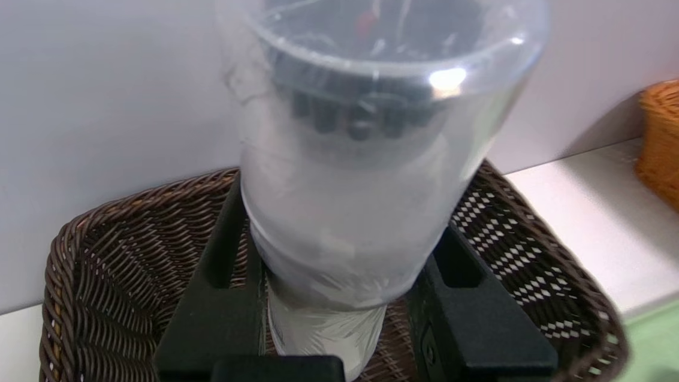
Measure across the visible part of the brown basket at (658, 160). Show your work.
Actual size ≈ 11.1 cm
Edges: (657, 84), (657, 194)
Size in the image = 194 - 84 = 110 px
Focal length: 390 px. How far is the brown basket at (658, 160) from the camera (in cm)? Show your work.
Depth = focal length * actual size / size in the image = 390 * 11.1 / 110 = 39.4 cm
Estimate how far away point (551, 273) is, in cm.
23.7
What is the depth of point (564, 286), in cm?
22.9
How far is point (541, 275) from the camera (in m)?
0.242
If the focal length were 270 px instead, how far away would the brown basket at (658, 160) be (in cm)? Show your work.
Depth = focal length * actual size / size in the image = 270 * 11.1 / 110 = 27.2 cm
